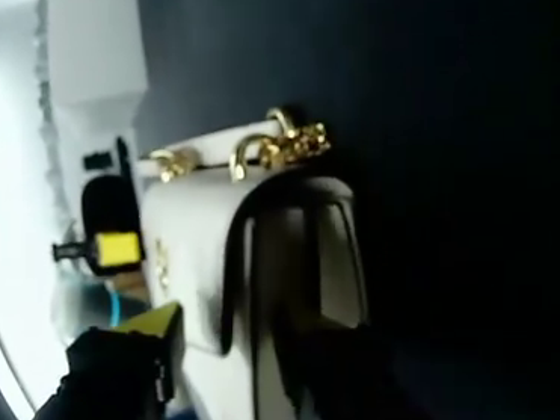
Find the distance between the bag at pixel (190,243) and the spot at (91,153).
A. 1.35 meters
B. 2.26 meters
B
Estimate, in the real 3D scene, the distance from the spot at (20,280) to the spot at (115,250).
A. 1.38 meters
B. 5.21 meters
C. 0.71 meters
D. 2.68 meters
D
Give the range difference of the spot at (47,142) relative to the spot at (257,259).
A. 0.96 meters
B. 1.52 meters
B
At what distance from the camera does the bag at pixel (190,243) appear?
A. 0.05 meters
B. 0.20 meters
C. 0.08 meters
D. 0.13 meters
D
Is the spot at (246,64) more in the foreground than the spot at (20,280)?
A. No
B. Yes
B
